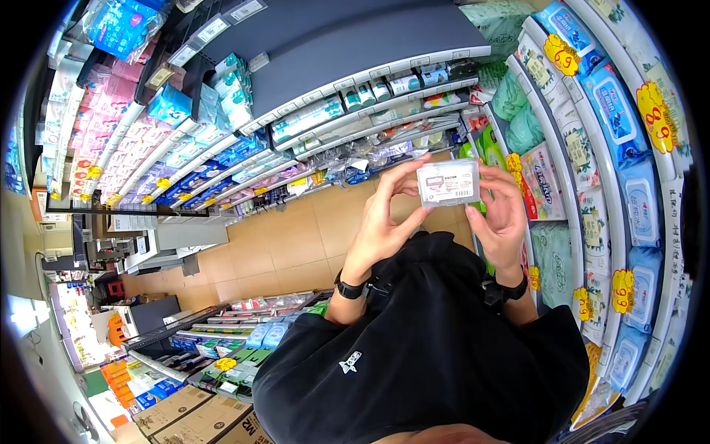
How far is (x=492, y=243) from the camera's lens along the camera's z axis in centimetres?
25.9

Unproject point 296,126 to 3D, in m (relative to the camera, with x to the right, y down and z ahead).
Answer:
(-0.211, -0.369, 0.818)

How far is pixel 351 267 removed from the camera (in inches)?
13.55

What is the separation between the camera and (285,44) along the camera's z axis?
0.635 metres

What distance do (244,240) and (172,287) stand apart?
1636 millimetres

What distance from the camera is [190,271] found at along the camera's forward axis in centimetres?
212.0

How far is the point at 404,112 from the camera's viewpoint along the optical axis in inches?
36.16

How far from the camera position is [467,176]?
25.0cm

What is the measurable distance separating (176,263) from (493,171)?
9.604 feet

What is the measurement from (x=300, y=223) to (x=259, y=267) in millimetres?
574

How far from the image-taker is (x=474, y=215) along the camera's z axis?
26.2 centimetres

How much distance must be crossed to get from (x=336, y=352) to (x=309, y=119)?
0.781 m

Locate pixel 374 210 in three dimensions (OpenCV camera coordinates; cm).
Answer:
(3.0, -1.4, 28.7)

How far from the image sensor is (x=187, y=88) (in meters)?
0.507

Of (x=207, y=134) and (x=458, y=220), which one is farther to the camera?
(x=458, y=220)

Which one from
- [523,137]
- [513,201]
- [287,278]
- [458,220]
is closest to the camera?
[513,201]

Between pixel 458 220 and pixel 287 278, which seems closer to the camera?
pixel 458 220

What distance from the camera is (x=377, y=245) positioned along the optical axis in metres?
0.307

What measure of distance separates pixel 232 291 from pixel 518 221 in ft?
7.495

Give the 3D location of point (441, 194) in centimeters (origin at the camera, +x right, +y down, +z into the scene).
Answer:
(11.4, -3.4, 26.9)

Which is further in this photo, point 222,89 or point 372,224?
point 222,89

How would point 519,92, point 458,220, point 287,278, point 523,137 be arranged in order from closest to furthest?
point 519,92 < point 523,137 < point 458,220 < point 287,278

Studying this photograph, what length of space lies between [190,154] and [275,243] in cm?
120.4
